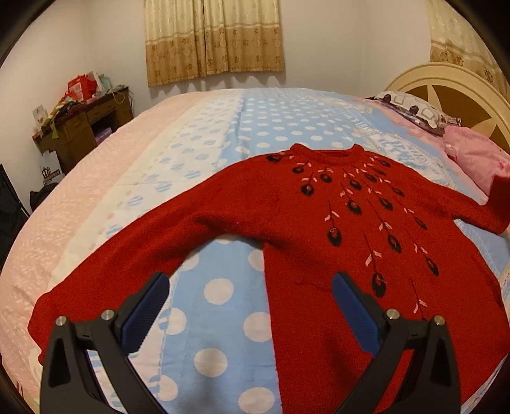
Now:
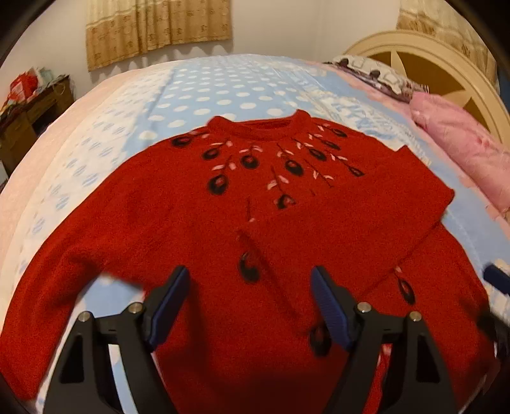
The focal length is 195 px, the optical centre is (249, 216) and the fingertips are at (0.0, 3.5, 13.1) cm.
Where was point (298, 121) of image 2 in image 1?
[355, 153]
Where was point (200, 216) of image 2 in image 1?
[298, 206]
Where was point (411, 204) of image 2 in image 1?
[436, 215]
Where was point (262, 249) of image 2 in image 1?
[340, 229]
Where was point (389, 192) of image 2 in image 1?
[422, 206]
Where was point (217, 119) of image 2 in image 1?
[298, 146]
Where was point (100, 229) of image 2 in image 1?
[219, 206]
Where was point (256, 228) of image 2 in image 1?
[335, 217]
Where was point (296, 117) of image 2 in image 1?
[354, 150]
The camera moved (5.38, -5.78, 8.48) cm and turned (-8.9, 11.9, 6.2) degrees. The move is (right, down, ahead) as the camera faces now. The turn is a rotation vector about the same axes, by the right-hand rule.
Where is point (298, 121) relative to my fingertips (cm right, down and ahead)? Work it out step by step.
Match in image 1: (355, 153)
Lens distortion: too large to triangulate
Estimated depth ≈ 28.4 cm
Right of the camera ≈ 8.0 cm
Down from the camera ≈ -15.6 cm
From the fingertips = (right, down, depth) - fingertips = (8.0, -15.6, 28.4) - (0.0, 3.5, 13.1) = (8.0, -19.1, 15.3) cm
Between the fingers? no
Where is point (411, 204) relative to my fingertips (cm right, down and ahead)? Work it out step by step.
Match in image 1: (436, 215)
Lens distortion: too large to triangulate
Estimated depth ≈ 18.3 cm
Right of the camera ≈ 20.6 cm
Down from the camera ≈ -1.5 cm
From the fingertips = (right, down, depth) - fingertips = (20.6, -1.5, 18.3) - (0.0, 3.5, 13.1) = (20.6, -5.0, 5.2) cm
Between the fingers? no
